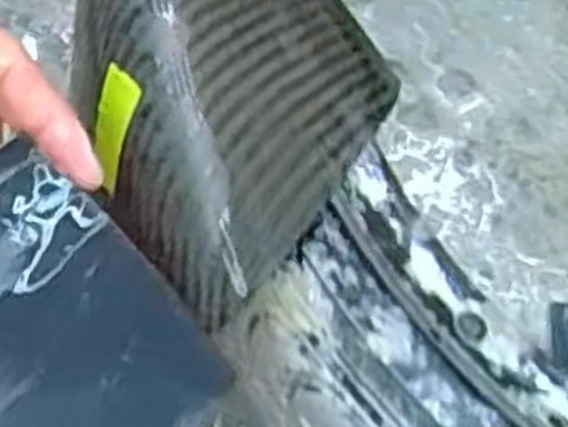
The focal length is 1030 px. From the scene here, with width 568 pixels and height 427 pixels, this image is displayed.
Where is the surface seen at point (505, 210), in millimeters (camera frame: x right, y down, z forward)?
(129, -2, 611)

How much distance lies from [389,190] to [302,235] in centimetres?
4.4

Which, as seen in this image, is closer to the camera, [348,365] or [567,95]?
[348,365]

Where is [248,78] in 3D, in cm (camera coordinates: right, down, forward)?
(-1.2, -4.6, 34.8)

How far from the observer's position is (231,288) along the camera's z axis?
34.2 centimetres

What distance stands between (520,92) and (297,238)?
31.0 centimetres

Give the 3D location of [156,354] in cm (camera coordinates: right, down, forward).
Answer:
(-4.1, 4.6, 33.3)

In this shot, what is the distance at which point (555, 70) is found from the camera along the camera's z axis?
2.080 feet

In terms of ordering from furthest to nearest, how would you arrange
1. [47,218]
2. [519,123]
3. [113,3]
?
[519,123]
[113,3]
[47,218]

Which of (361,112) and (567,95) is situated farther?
(567,95)

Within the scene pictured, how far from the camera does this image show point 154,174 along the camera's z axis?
33.9 centimetres

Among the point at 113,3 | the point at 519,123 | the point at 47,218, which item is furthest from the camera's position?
the point at 519,123

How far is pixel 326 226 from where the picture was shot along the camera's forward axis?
363 mm

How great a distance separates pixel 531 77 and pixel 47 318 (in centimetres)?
40.4

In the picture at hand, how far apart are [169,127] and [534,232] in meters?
0.333

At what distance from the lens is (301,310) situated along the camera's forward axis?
361 millimetres

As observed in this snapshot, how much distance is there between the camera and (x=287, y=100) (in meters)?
0.355

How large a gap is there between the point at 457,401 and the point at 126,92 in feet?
0.496

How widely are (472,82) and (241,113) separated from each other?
12.45 inches

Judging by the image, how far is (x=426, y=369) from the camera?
35.5 cm

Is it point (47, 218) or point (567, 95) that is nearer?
point (47, 218)

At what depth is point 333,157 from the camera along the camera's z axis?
1.198 ft

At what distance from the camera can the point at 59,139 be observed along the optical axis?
1.011ft
